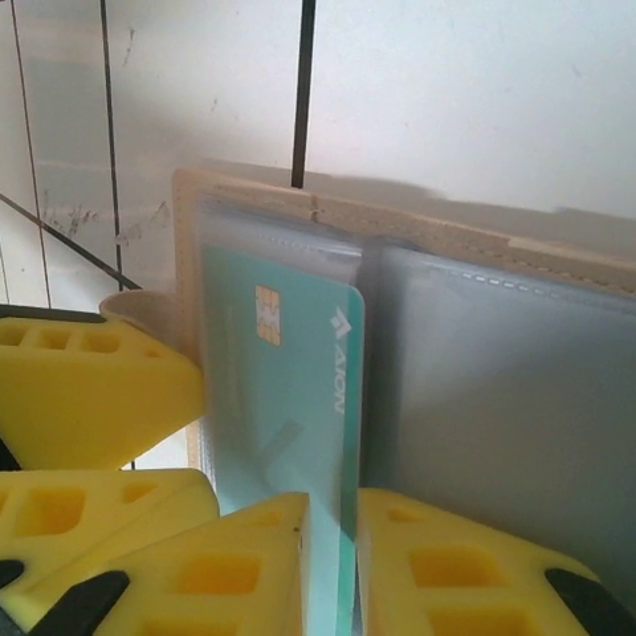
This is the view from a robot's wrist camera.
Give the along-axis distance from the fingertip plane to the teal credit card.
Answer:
The along-axis distance from the fingertips to the teal credit card works out to 2.3 cm.
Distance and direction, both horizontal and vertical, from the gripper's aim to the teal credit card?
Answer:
Pointing the fingers straight at the teal credit card calls for a shift of 1.0 cm to the left and 2.6 cm up.
